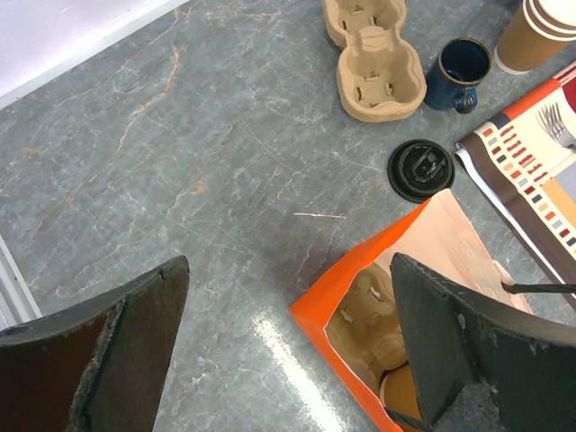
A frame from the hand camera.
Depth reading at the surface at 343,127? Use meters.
around 0.495 m
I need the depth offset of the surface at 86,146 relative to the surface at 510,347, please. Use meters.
around 0.428 m
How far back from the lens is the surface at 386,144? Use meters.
around 0.490 m
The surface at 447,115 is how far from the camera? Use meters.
around 0.496 m
